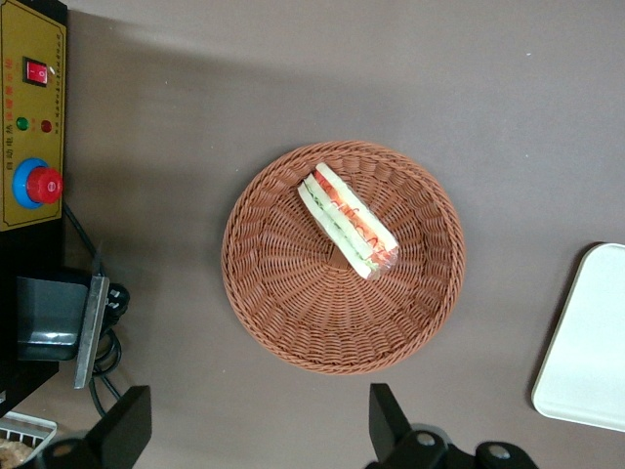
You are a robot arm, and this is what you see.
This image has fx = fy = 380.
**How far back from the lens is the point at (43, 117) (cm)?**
43.7 cm.

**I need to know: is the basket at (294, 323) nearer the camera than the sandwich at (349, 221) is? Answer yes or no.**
No.

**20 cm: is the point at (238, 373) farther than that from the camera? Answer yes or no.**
Yes.

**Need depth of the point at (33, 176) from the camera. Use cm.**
42.0 cm.

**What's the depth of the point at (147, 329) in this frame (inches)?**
21.5 in.

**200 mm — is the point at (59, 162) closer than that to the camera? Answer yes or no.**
No.

